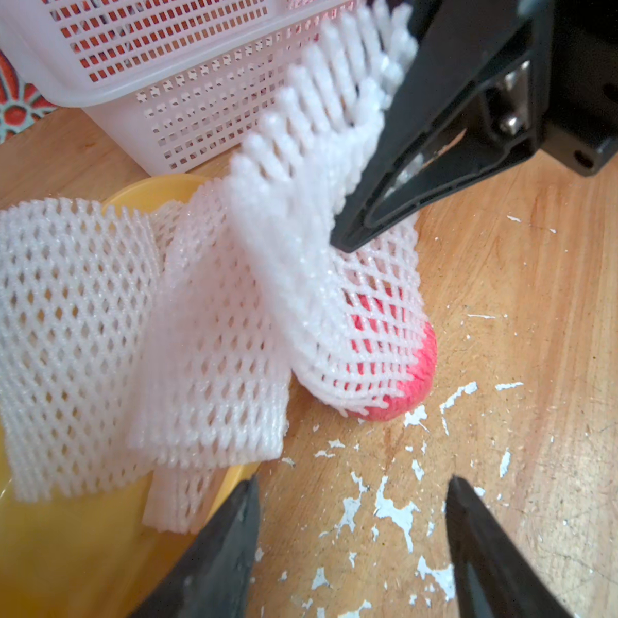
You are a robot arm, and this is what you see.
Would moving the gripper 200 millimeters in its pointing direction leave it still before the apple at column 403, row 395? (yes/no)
No.
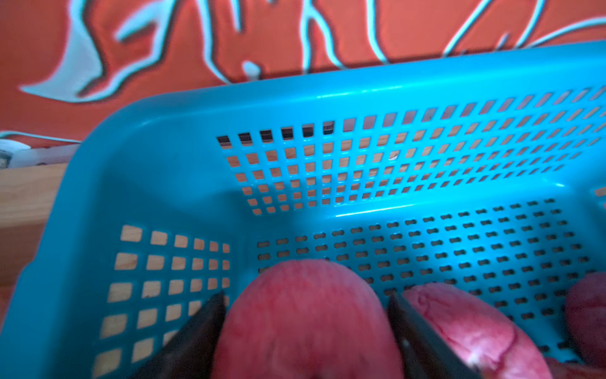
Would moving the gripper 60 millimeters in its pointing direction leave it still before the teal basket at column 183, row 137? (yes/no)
No.
